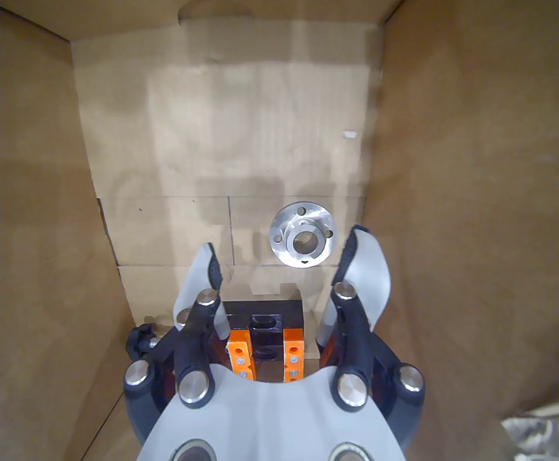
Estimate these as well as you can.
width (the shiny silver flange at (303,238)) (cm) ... 5.7
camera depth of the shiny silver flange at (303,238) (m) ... 0.181
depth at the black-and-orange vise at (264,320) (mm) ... 191
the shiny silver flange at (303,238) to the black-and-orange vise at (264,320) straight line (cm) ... 8.1
